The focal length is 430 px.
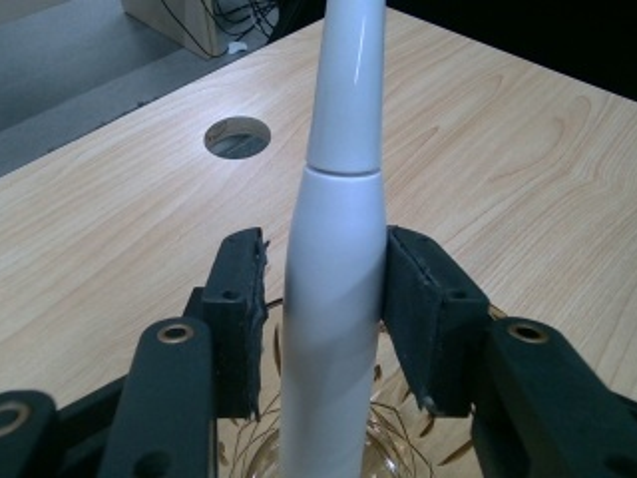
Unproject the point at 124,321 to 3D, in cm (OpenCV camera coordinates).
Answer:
(-10.3, 4.4, 21.9)

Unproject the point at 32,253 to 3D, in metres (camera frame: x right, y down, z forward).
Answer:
(-0.171, 0.009, 0.243)

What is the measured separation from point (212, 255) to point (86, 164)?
127mm

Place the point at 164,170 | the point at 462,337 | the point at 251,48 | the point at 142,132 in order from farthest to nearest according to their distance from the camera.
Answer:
1. the point at 251,48
2. the point at 142,132
3. the point at 164,170
4. the point at 462,337

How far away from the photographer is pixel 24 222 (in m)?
0.26

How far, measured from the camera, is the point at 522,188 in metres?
0.29

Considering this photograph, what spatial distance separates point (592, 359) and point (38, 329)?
0.914 ft

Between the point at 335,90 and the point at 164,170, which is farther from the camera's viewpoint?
the point at 164,170

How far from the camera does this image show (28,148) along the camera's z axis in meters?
1.17

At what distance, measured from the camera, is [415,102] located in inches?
13.69

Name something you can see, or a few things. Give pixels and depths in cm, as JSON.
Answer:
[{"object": "white electric toothbrush handle", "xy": [335, 289], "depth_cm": 9.1}]

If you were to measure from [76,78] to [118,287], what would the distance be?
147.6cm

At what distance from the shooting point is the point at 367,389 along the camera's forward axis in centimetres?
10.4

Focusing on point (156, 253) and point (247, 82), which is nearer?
point (156, 253)

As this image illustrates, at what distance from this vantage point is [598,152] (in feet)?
1.04

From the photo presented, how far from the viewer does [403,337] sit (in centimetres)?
8.9

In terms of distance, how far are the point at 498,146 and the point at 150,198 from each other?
24.4cm

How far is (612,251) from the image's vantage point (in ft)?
0.86
